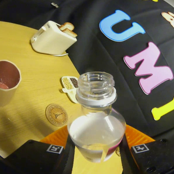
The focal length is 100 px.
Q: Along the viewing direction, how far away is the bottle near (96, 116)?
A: 0.085 meters
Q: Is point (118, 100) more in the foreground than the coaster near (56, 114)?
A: no
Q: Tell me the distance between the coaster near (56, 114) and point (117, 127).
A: 0.253 meters
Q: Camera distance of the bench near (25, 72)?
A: 0.302 meters
